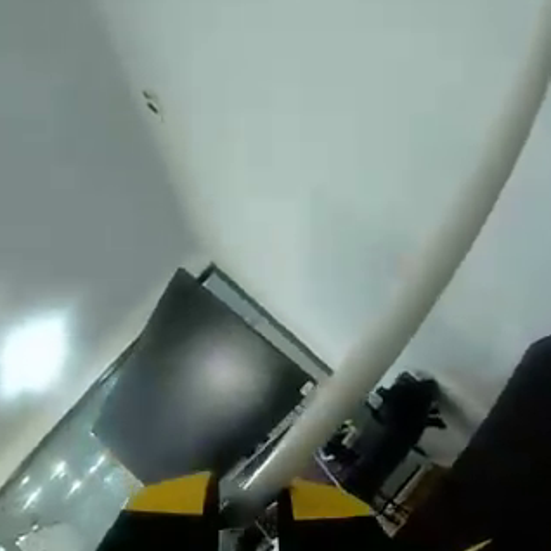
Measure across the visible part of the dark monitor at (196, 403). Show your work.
Actual size ~ 37.0 cm
Opposite edges: (134, 350), (252, 450)
Size in pixels = sqrt((252 - 134)**2 + (450 - 350)**2) = 155 px
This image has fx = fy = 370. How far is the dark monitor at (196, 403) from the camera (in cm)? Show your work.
Distance from the camera = focal length * actual size / size in pixels = 370 * 37.0 / 155 = 88.3 cm
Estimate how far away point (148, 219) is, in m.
2.10
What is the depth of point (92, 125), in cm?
135.0
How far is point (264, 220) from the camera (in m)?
1.56
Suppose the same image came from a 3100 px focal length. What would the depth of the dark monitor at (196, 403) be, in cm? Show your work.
Distance from the camera = focal length * actual size / size in pixels = 3100 * 37.0 / 155 = 740.0 cm
